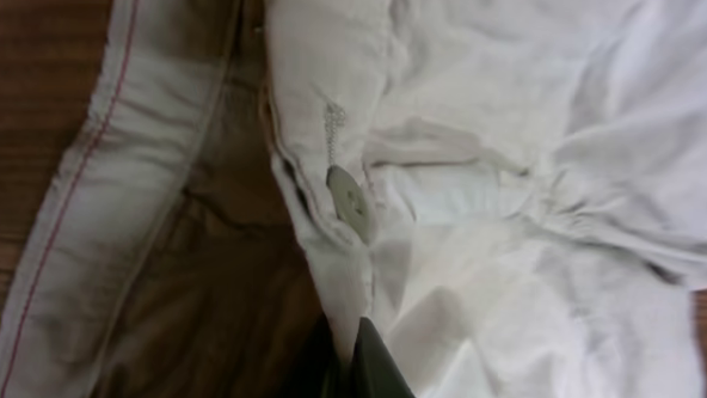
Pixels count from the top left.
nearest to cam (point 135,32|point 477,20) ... point 135,32
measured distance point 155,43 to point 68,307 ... 115 mm
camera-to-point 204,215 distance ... 164 mm
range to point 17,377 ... 161 mm
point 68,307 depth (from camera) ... 159 mm
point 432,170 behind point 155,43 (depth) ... 43 mm
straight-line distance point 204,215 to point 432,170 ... 105 mm
